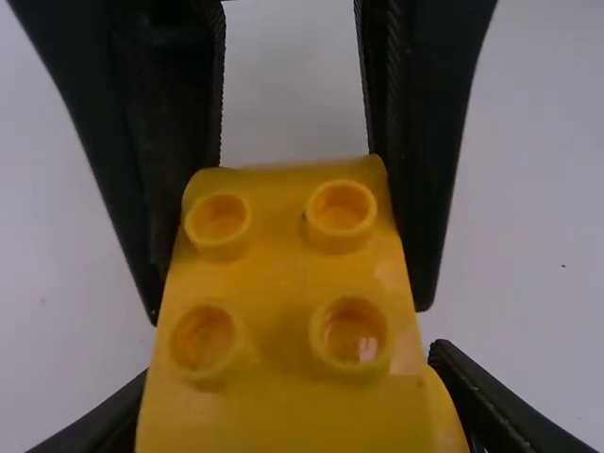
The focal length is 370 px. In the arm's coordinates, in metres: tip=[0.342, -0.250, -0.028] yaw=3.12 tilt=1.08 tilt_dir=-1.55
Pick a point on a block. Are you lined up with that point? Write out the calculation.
Block: pixel (283, 283)
Where the gripper would land, going straight down: (311, 363)
Error right in the picture ~ 0.000 m
Error up in the picture ~ -0.002 m
Picture right, in the arm's axes = (cos(yaw), sin(yaw)) = (cos(3.12), sin(3.12)) = (-1.000, 0.022)
Picture up, in the arm's axes = (-sin(yaw), cos(yaw)) = (-0.022, -1.000)
Move = error right * picture right + error up * picture up = 0.000 * (-1.000, 0.022) + (-0.002) * (-0.022, -1.000) = (0.000, 0.002) m
Target = tip + move = (0.342, -0.250) + (0.000, 0.002) = (0.342, -0.248) m
Distance to move = sqrt(0.000**2 + 0.002**2) = 0.002 m
Lined up (within 0.02 m)? 0.002 < 0.02, so yes
